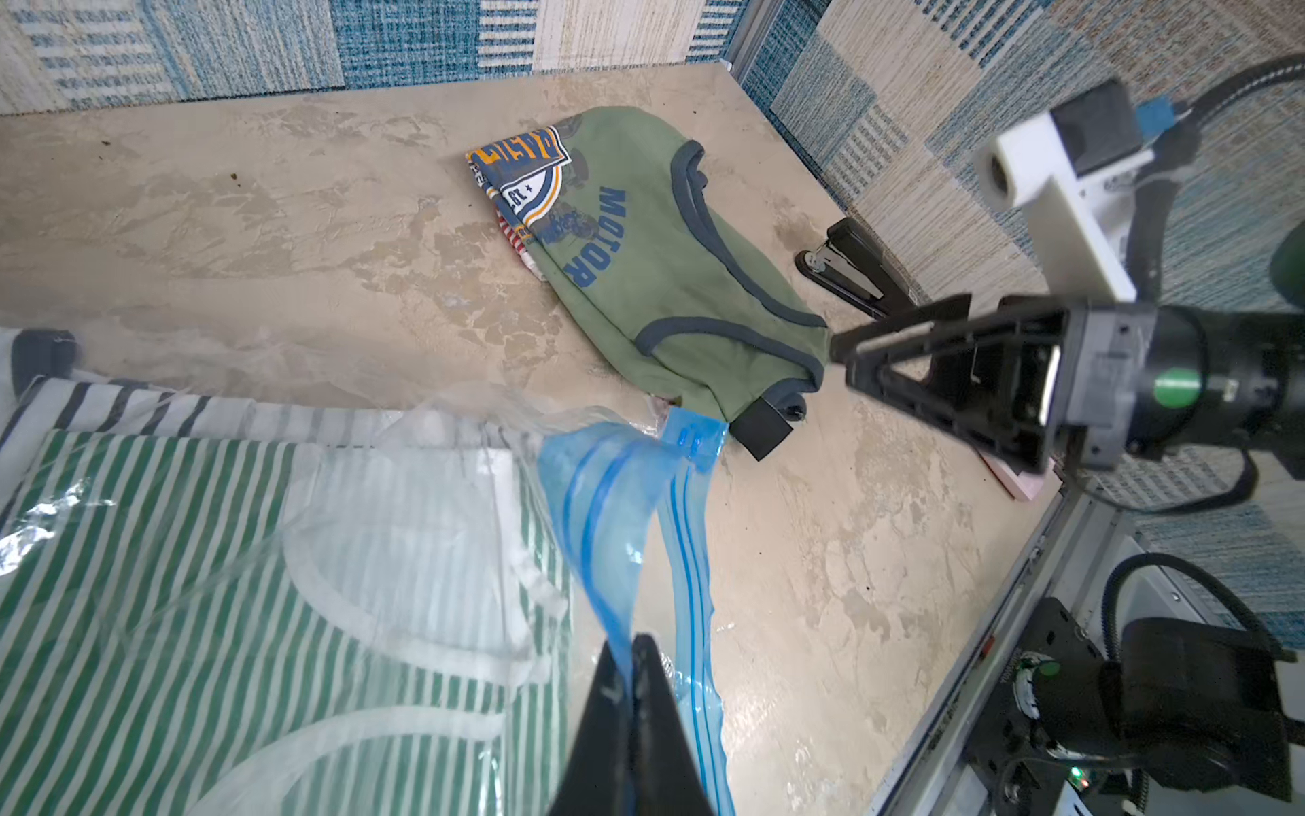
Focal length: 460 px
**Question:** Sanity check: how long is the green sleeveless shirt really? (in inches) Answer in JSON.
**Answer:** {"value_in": 12.5}

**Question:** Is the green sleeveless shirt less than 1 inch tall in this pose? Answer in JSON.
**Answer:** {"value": false}

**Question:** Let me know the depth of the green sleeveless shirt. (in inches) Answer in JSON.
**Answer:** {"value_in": 17.2}

